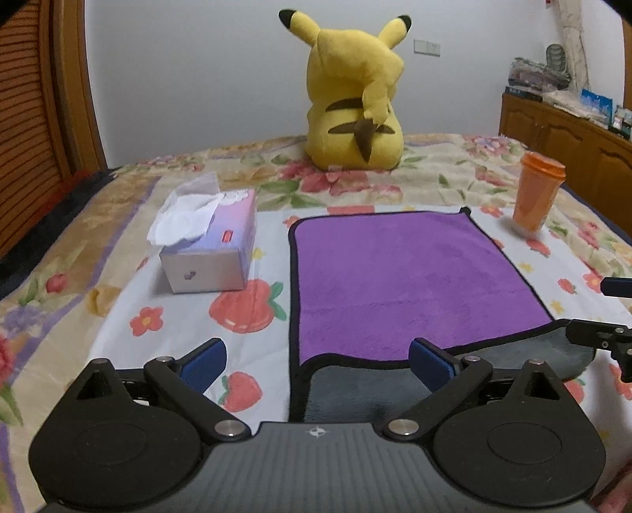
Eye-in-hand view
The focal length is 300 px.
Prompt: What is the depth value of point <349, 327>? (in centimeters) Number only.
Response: 26.7

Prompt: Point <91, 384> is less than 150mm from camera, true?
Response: Yep.

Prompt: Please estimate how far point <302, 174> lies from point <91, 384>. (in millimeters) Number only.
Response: 650

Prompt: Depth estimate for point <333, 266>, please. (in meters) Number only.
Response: 0.340

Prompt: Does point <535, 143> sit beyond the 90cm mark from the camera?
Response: Yep.

